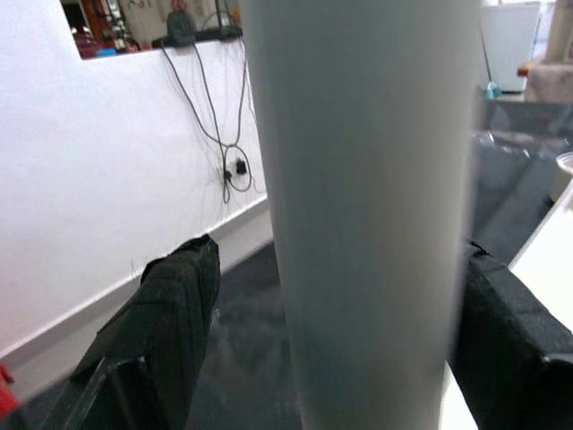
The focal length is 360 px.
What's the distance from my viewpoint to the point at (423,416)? 0.076 m.
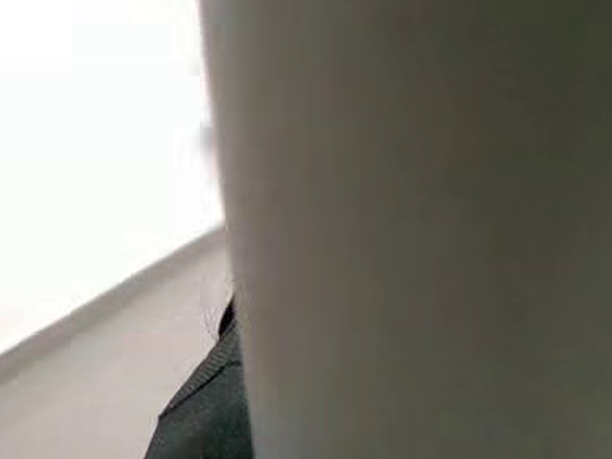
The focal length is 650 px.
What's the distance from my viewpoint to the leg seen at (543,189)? 0.043 m.
